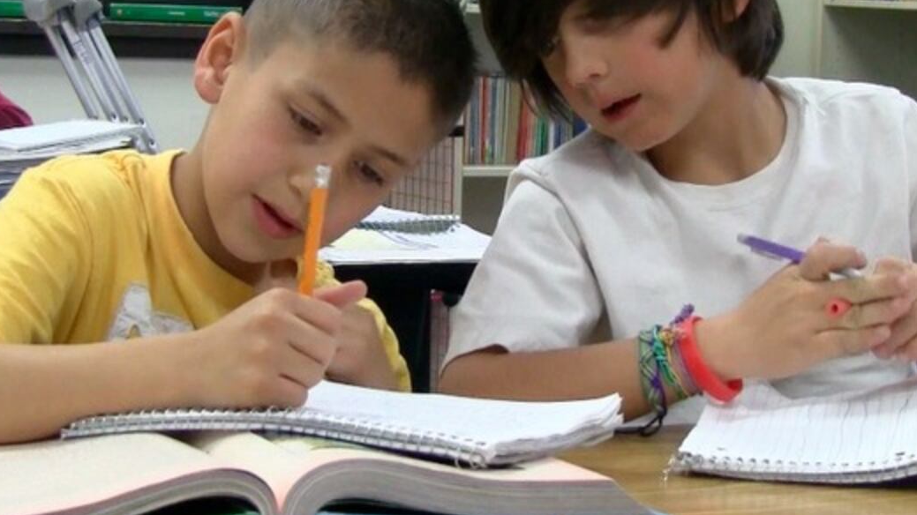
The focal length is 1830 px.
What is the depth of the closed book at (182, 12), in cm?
469.9
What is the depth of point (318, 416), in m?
0.94
